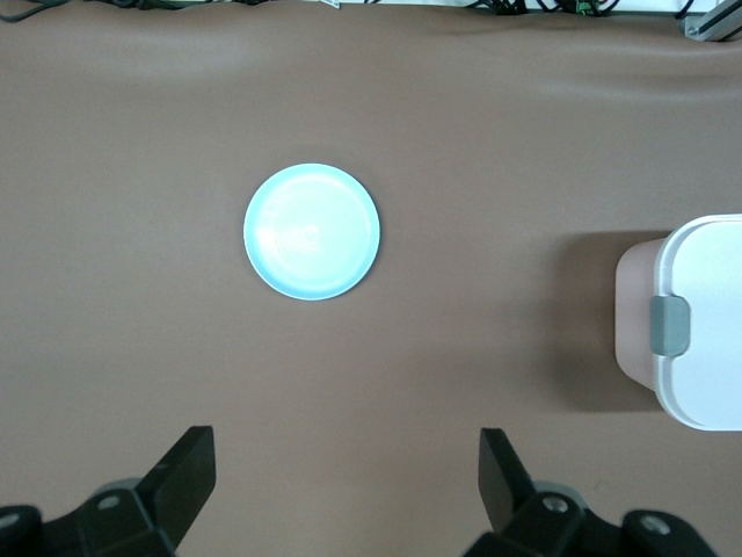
Suppose a toy car drives from the white lidded box at (696, 337) straight to the photo's left side. Does it have to cross the middle of the photo? Answer in JSON. Answer: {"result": "yes"}
Is the white lidded box at (696, 337) lost if only the left half of the frame is kept? Answer in JSON. Answer: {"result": "yes"}
